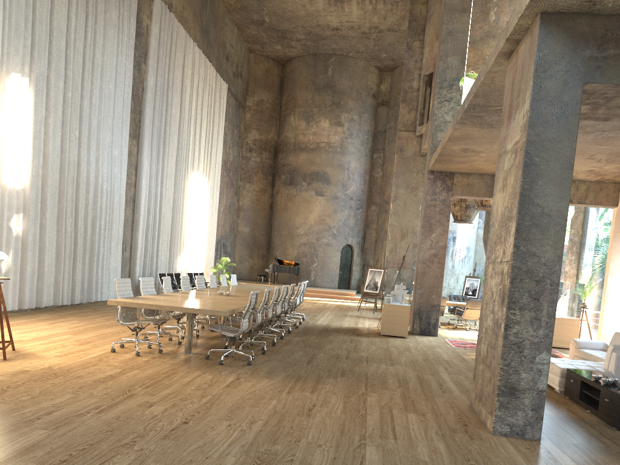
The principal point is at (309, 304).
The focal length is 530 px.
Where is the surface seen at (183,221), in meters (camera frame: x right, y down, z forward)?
(-4.44, -2.91, 18.63)

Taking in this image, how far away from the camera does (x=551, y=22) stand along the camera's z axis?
4728 mm

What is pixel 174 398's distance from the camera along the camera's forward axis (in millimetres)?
5308

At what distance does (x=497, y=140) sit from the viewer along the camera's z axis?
917 centimetres

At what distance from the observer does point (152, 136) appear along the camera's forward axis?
618 inches

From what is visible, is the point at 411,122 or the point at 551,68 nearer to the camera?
the point at 551,68

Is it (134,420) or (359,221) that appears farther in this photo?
(359,221)

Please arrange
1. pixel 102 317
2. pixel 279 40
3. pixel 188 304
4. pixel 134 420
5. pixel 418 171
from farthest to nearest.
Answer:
pixel 279 40 > pixel 418 171 > pixel 102 317 > pixel 188 304 > pixel 134 420

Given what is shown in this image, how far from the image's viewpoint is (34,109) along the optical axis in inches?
401

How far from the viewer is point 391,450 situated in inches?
170

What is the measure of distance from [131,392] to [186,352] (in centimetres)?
236

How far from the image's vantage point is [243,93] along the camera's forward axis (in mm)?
25638

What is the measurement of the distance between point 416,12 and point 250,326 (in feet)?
53.1

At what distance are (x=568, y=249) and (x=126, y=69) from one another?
538 inches

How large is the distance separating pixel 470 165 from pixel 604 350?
463 centimetres

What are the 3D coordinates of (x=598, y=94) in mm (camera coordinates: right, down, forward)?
(2706, -1967, 4991)

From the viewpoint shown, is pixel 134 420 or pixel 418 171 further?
pixel 418 171

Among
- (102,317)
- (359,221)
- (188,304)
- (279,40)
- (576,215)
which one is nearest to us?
(188,304)

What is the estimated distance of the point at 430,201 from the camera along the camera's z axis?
40.7 feet

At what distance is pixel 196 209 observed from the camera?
1992 centimetres

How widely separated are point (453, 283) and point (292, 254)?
315 inches

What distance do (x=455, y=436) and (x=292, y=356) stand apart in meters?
3.77

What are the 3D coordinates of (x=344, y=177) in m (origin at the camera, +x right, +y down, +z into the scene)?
(1.71, -6.26, 26.15)
